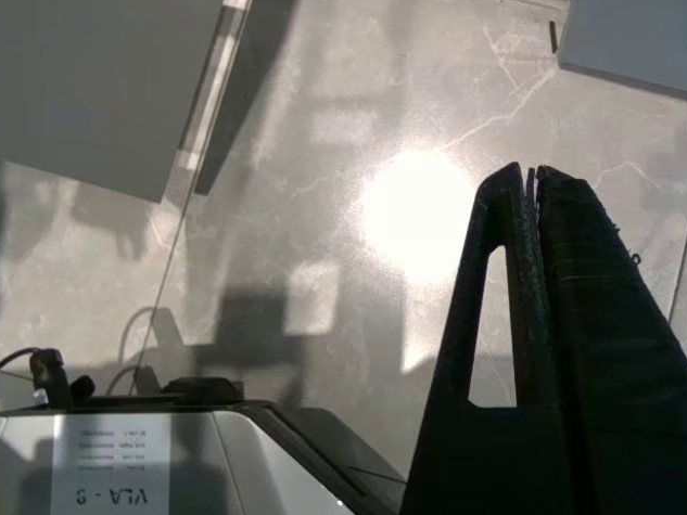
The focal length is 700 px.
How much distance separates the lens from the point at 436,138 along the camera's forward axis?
0.820 metres

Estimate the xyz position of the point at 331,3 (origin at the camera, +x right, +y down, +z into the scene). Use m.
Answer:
(-0.016, -0.312, 0.858)

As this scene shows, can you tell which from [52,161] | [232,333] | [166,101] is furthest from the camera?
[232,333]

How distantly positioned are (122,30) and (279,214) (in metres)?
0.284

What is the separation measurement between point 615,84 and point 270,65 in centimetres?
41.8

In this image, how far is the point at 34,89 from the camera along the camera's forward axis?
56.5 centimetres

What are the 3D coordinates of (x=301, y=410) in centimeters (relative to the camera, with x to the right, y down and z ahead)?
(-4.7, 17.6, 84.2)

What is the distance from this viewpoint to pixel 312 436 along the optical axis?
2.749 ft

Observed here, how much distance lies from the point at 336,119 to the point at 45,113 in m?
0.349

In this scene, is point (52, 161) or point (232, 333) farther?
point (232, 333)

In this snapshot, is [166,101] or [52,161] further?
[166,101]

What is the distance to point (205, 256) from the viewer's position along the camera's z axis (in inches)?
34.47

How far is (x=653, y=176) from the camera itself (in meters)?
0.760

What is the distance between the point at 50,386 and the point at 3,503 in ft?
0.326

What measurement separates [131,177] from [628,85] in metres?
0.552

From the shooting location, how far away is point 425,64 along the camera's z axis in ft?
2.716

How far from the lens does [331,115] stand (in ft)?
2.787

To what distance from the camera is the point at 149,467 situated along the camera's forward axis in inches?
24.33

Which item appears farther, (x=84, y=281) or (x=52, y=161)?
(x=84, y=281)

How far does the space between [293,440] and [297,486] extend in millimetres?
39

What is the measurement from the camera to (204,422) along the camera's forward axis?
2.008 ft

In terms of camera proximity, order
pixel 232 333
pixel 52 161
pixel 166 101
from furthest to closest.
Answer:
pixel 232 333, pixel 166 101, pixel 52 161

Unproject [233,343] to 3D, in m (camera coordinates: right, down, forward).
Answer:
(-0.125, 0.099, 0.864)
